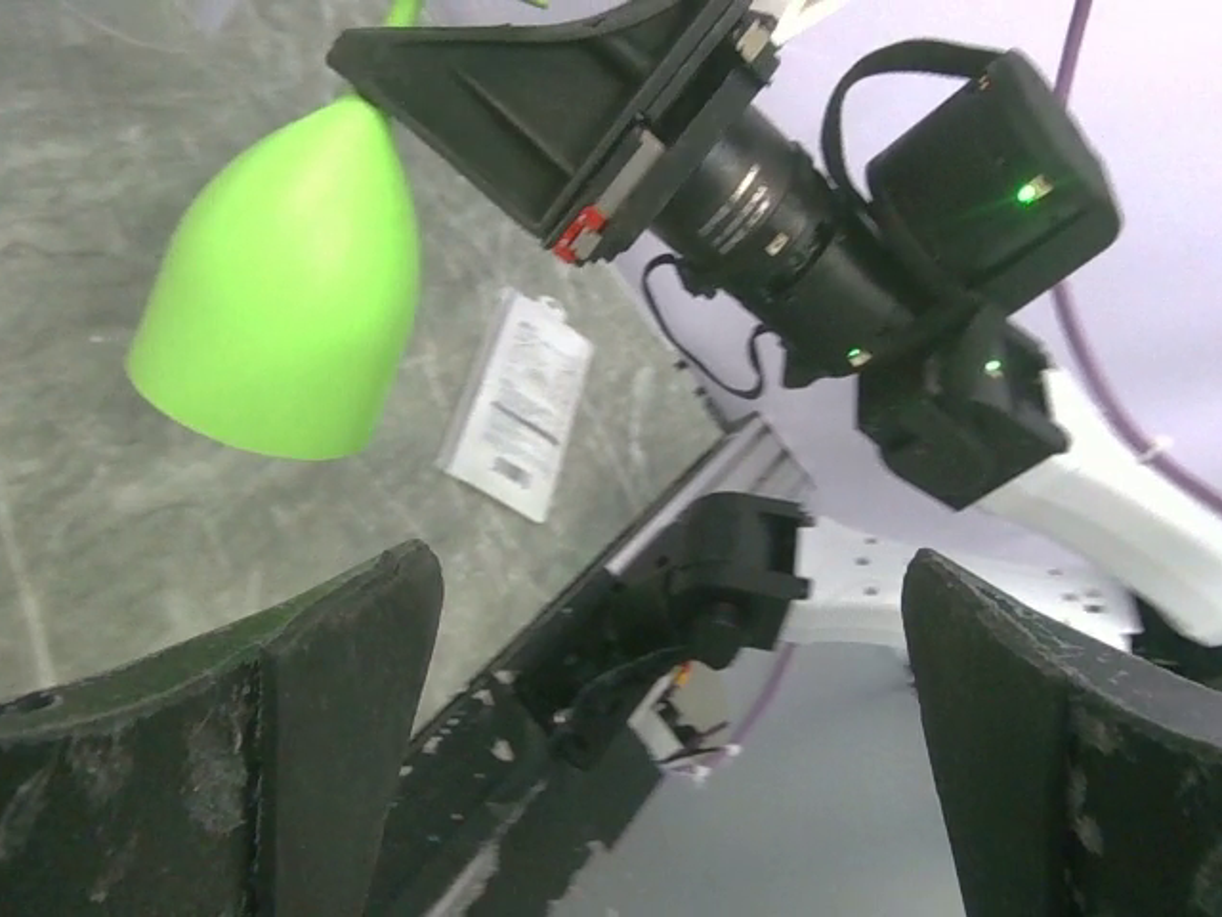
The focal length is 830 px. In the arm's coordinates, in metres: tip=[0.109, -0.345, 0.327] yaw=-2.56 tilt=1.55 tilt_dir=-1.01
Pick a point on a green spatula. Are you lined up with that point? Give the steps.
Green spatula: at (268, 344)
Where the gripper would land, going straight down: (141, 837)
Gap right in the picture ≈ -0.058 m (as if seen from straight overhead; perspective puts the point's pixel right of the landing spot)
Gap up in the picture ≈ 0.104 m
Picture right, in the arm's axes = (cos(yaw), sin(yaw)) = (cos(-2.56), sin(-2.56)) = (-0.836, -0.549)
Picture up, in the arm's axes = (-sin(yaw), cos(yaw)) = (0.549, -0.836)
Move = gap right × picture right + gap up × picture up = -0.058 × (-0.836, -0.549) + 0.104 × (0.549, -0.836) = (0.106, -0.055) m
Target = tip + move = (0.109, -0.345) + (0.106, -0.055) = (0.215, -0.400) m
Distance to move = √(0.106² + (-0.055)²) = 0.119 m
Lined up (within 0.02 m)? 0.119 ≥ 0.02, so no
